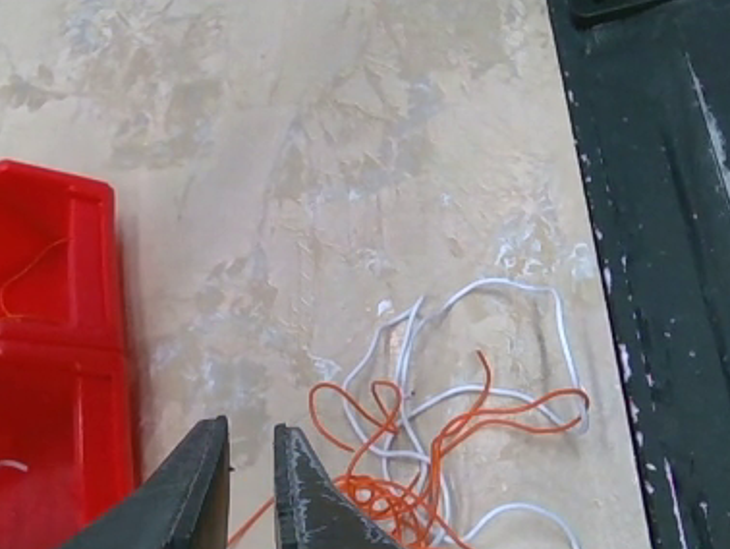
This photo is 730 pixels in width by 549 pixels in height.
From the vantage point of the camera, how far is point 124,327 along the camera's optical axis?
1.439 ft

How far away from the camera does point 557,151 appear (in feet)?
1.376

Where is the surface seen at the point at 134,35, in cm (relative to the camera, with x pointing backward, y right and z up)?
(-56.7, -17.6, 18.1)

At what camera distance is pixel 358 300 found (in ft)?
1.337

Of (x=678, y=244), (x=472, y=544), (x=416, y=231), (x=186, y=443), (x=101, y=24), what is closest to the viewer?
(x=186, y=443)

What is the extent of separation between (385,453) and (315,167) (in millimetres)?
183

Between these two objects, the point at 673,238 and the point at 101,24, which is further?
the point at 101,24

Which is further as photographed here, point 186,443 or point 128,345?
point 128,345

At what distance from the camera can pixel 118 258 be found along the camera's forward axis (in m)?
0.467

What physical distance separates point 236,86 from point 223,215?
104 mm

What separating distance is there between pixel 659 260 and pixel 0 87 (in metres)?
0.502

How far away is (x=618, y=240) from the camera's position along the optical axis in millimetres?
383

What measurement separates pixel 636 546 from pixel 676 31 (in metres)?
0.272

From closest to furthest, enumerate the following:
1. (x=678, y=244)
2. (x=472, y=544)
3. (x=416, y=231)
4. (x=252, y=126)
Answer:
(x=472, y=544) < (x=678, y=244) < (x=416, y=231) < (x=252, y=126)

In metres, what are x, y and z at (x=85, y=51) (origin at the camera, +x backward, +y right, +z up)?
(-0.576, -0.218, 0.174)

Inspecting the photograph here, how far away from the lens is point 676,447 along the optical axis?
33.0 centimetres

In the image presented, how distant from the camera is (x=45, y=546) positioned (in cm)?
38.2

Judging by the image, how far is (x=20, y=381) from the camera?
377mm

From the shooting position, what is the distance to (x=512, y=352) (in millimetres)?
372

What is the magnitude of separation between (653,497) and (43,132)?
0.468 meters

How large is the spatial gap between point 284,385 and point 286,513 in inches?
11.87

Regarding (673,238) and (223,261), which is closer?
(673,238)

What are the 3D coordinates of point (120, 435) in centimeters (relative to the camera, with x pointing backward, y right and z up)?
(-36.8, -12.4, -8.2)
